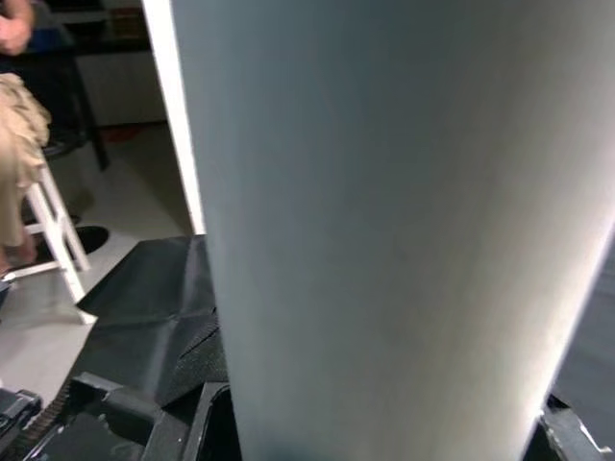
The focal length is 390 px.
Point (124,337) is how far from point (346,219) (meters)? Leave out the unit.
0.343
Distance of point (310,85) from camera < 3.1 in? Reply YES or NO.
YES
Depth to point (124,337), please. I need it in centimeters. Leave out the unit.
32.7
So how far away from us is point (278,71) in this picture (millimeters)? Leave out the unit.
38
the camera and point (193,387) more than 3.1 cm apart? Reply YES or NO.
YES
